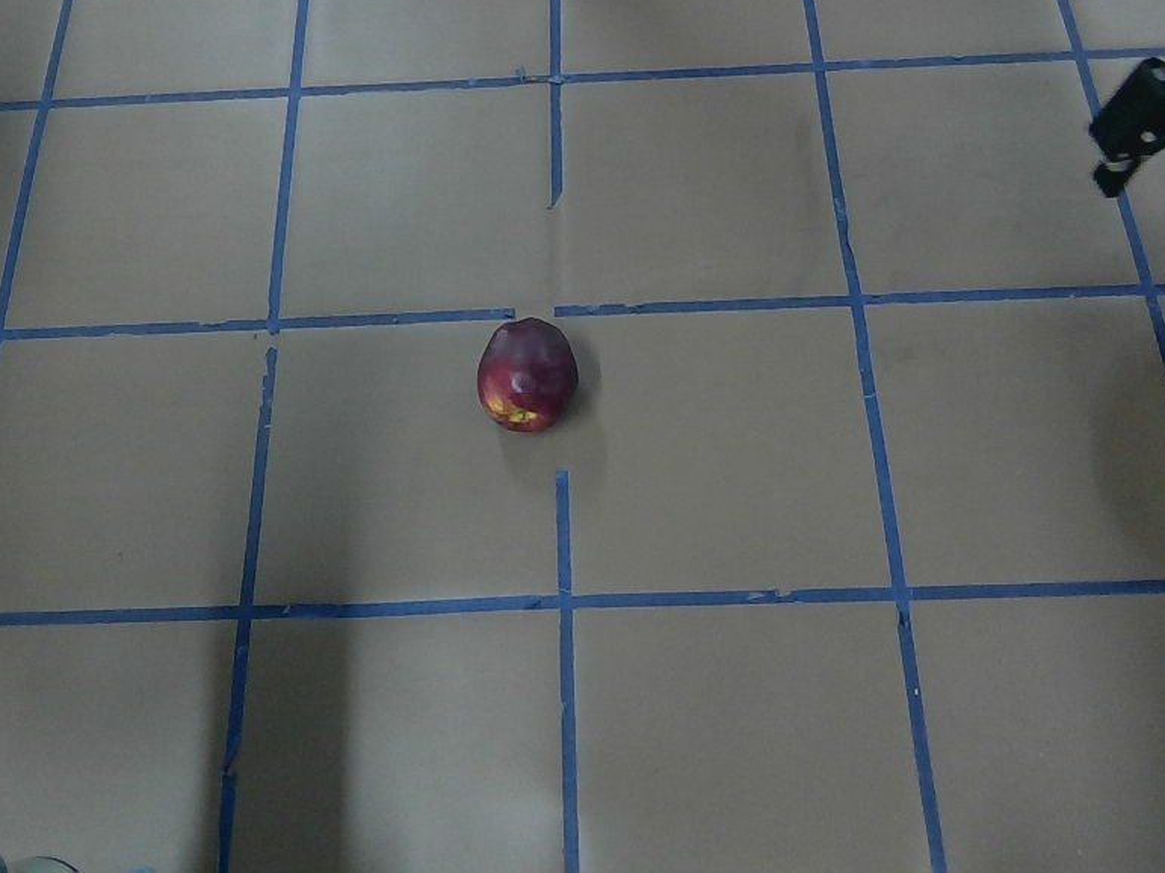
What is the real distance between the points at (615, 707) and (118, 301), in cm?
53.4
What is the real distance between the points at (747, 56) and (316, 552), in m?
0.585
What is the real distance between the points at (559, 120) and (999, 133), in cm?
39.0
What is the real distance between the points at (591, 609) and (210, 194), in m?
0.499
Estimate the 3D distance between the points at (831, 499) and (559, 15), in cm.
51.7
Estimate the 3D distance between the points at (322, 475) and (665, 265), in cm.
33.3
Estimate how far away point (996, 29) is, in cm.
98.0
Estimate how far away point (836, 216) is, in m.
0.907
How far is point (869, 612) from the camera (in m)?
0.770
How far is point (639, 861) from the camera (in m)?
0.712
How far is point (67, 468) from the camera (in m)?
0.851
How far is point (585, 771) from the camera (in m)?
0.737
